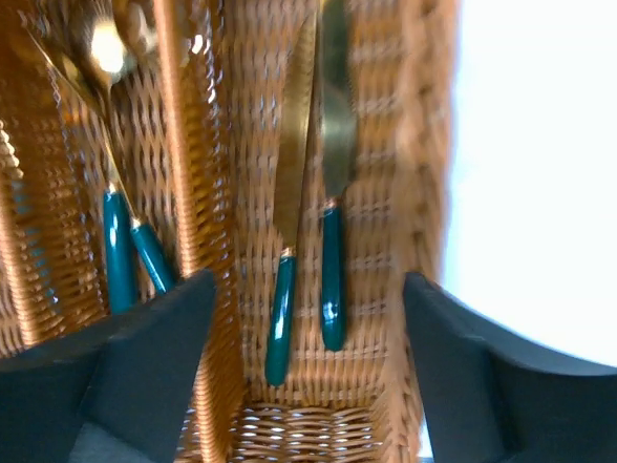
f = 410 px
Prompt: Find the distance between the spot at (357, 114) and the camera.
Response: 0.198 meters

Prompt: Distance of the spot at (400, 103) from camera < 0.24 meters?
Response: Yes

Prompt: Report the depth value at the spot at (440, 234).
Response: 0.157 meters

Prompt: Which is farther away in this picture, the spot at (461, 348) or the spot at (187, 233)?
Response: The spot at (187, 233)

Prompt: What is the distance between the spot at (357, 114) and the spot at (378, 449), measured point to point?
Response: 0.172 meters

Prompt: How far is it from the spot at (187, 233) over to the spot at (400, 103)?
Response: 0.113 meters

